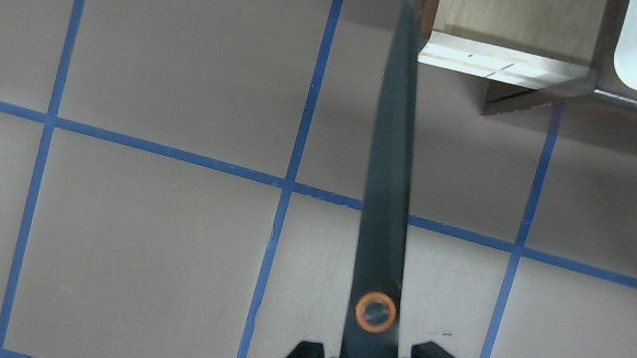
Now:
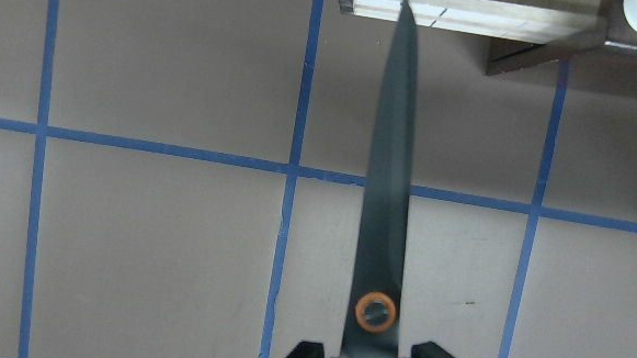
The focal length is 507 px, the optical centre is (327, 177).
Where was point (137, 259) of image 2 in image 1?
[126, 256]
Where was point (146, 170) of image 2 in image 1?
[146, 170]
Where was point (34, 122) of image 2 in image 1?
[44, 112]
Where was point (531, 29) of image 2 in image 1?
[527, 74]
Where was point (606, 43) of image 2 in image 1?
[595, 91]
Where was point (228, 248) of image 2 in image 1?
[217, 255]
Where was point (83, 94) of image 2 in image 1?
[96, 91]
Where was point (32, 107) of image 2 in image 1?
[44, 97]
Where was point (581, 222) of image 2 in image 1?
[560, 266]
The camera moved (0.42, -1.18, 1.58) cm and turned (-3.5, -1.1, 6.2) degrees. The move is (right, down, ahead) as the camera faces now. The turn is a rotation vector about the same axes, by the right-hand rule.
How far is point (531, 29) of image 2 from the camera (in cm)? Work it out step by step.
In image 1: (527, 74)
Lens distortion: small
With the camera's turn undone = (527, 74) rotated by (3.5, 1.1, -6.2) degrees = (527, 18)
Parallax in y = 18 - 29 = -11 px
Pixels from centre = 18 - 177 = -159 px
Depth = (focal length * move down - pixels from centre * move ahead) / parallax = (507 * (-1.18) - (-159) * 1.58) / (-11) = (-598.26 - (-251.22)) / (-11) = -347.04 / (-11) = 31.5 cm
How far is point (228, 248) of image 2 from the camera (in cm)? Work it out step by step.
In image 1: (217, 255)
Lens distortion: small
With the camera's turn undone = (217, 255) rotated by (3.5, 1.1, -6.2) degrees = (235, 234)
Parallax in y = 234 - 248 = -14 px
Pixels from centre = 234 - 177 = 57 px
Depth = (focal length * move down - pixels from centre * move ahead) / parallax = (507 * (-1.18) - 57 * 1.58) / (-14) = (-598.26 - 90.06) / (-14) = -688.32 / (-14) = 49.2 cm
